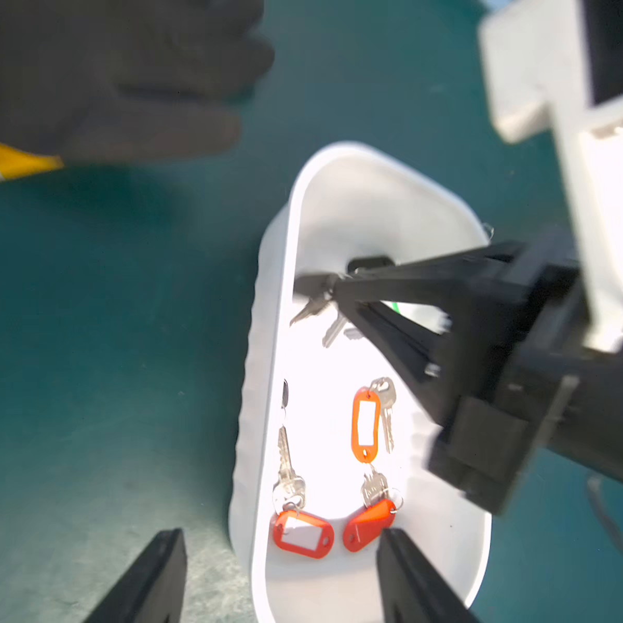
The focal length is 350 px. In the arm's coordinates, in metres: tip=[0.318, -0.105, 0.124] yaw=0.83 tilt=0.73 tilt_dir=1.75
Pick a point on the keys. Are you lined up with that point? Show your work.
Keys: pixel (288, 475)
Where the gripper would land if lowered straight down: (186, 446)
Error right in the picture: about 0.064 m
Error up in the picture: about -0.023 m
Picture right, in the arm's axes = (cos(yaw), sin(yaw)) = (cos(0.83), sin(0.83)) = (0.675, 0.738)
Picture up, in the arm's axes = (-sin(yaw), cos(yaw)) = (-0.738, 0.675)
Move = error right * picture right + error up * picture up = 0.064 * (0.675, 0.738) + (-0.023) * (-0.738, 0.675) = (0.060, 0.032) m
New position = tip + move = (0.318, -0.105) + (0.060, 0.032) = (0.378, -0.073) m
Distance to move = sqrt(0.060^2 + 0.032^2) = 0.068 m
Lined up (within 0.02 m)? 0.068 >= 0.02, so no
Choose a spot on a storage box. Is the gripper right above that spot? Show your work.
Storage box: pixel (356, 204)
Where the gripper would land if lowered straight down: (186, 446)
Error right in the picture: about 0.086 m
Error up in the picture: about 0.129 m
Picture right, in the arm's axes = (cos(yaw), sin(yaw)) = (cos(0.83), sin(0.83)) = (0.675, 0.738)
Picture up, in the arm's axes = (-sin(yaw), cos(yaw)) = (-0.738, 0.675)
Move = error right * picture right + error up * picture up = 0.086 * (0.675, 0.738) + 0.129 * (-0.738, 0.675) = (-0.037, 0.151) m
New position = tip + move = (0.318, -0.105) + (-0.037, 0.151) = (0.281, 0.046) m
Distance to move = sqrt((-0.037)^2 + 0.151^2) = 0.155 m
Lined up (within 0.02 m)? 0.155 >= 0.02, so no
